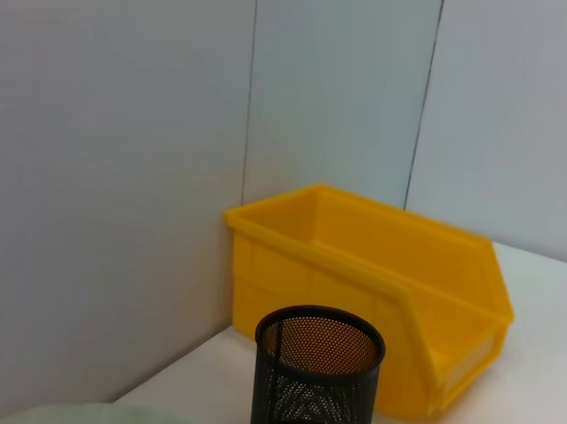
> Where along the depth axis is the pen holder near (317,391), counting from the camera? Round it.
0.37 meters
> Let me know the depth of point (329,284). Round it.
0.49 meters
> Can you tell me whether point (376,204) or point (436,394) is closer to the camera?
point (436,394)
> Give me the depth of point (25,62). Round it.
0.35 meters
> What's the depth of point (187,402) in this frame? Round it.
0.49 meters
